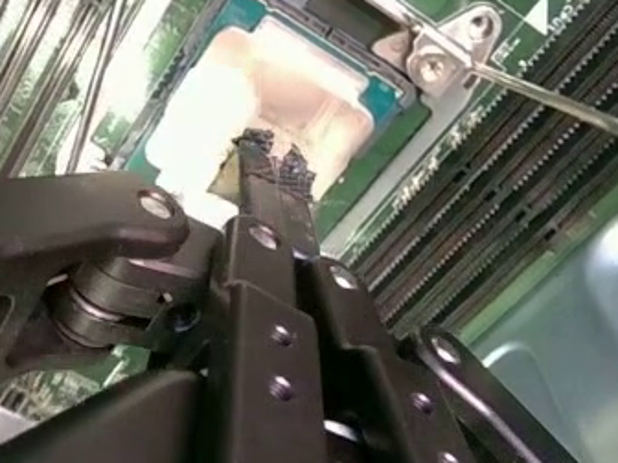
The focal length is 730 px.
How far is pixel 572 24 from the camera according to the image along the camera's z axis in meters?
0.172

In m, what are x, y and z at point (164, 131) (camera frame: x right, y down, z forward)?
(-0.034, -0.023, 0.167)

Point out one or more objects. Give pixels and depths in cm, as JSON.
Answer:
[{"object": "cpu", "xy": [280, 98], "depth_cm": 16.6}]

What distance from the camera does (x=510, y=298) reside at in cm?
21.0

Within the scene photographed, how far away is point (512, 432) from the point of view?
0.363ft

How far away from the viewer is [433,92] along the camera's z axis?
0.170 meters

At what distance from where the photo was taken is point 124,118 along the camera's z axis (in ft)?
0.561

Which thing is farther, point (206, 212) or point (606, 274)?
point (606, 274)

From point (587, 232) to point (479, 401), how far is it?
10.3 centimetres

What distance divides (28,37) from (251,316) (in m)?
0.102

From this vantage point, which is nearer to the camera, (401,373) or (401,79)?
(401,373)

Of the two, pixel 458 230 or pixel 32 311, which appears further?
pixel 458 230

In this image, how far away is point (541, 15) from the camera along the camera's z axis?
170 mm

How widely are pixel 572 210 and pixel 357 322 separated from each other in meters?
0.098

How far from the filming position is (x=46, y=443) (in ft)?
0.215

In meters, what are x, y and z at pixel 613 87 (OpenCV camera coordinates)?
(0.069, -0.033, 0.180)

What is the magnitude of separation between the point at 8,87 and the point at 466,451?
0.130 m

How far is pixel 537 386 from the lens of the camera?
0.195m
